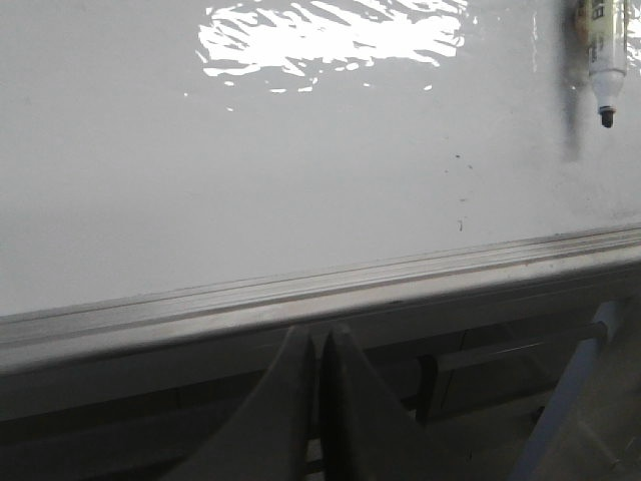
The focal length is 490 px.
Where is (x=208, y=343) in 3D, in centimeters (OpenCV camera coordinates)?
(-4.2, 4.5, 18.3)

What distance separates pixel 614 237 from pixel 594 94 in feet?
0.239

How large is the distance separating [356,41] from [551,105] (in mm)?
101

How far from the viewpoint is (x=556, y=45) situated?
24.8 centimetres

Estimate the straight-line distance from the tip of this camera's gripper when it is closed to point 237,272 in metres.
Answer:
0.090

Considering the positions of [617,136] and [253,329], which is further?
[617,136]

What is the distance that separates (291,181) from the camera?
0.209m

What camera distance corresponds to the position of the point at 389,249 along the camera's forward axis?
215 mm

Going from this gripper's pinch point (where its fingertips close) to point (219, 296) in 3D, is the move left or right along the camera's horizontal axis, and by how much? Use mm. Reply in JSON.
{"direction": "left", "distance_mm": 40}

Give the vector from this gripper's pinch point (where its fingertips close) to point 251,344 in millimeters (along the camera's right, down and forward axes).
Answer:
(-26, 14, 73)

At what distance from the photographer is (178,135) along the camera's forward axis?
20.2cm

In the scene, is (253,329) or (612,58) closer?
(253,329)

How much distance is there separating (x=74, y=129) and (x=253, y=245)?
8.2cm

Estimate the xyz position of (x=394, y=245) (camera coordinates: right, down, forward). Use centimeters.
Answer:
(3.2, 1.1, 21.5)

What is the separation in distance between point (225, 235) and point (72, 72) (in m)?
0.087

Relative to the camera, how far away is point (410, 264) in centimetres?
21.6

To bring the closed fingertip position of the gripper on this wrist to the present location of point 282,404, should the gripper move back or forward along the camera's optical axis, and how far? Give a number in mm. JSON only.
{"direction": "back", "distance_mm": 38}

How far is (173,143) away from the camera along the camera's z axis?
0.201m

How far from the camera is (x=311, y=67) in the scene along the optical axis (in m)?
0.218

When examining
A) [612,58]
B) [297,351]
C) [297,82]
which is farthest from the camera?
[612,58]

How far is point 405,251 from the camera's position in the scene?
21.6 cm

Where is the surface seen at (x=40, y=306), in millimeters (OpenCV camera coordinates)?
(-101, 31, 180)

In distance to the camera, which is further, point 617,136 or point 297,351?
point 617,136

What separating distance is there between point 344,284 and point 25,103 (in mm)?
143

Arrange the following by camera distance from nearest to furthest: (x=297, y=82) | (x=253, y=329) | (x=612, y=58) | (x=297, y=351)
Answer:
(x=297, y=351) < (x=253, y=329) < (x=297, y=82) < (x=612, y=58)

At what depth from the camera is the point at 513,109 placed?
0.238 m

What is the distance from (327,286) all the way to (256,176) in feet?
0.178
